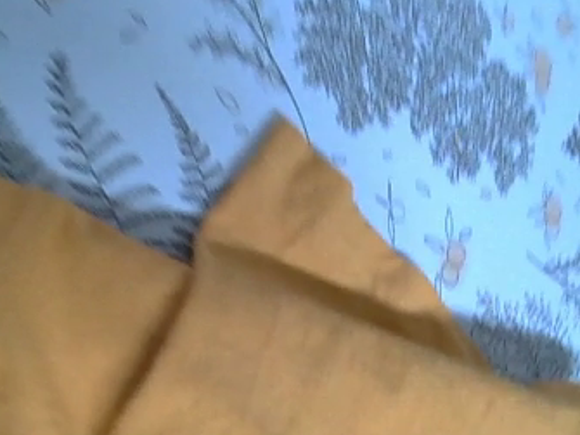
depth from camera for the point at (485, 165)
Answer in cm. 26.7 centimetres or so.
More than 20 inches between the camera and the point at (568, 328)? No
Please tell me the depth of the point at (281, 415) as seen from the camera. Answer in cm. The depth is 16.8 centimetres.
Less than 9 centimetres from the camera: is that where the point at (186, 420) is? No
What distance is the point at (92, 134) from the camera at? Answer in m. Roughly 0.175 metres.
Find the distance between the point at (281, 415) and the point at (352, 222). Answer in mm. Estimated: 72 millimetres.
